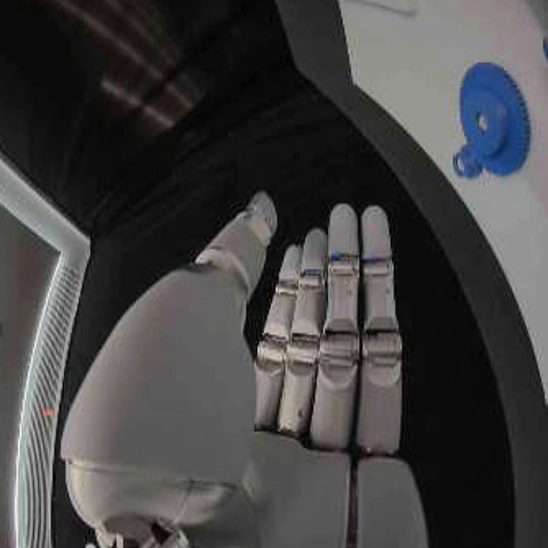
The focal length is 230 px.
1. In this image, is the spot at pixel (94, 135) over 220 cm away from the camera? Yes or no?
No.
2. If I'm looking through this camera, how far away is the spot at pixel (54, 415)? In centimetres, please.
78.1 cm.
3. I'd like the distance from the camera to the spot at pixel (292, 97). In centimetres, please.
It's 105.4 cm away.
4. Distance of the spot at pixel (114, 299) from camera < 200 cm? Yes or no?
Yes.
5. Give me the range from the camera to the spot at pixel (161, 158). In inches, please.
Approximately 46.6 in.
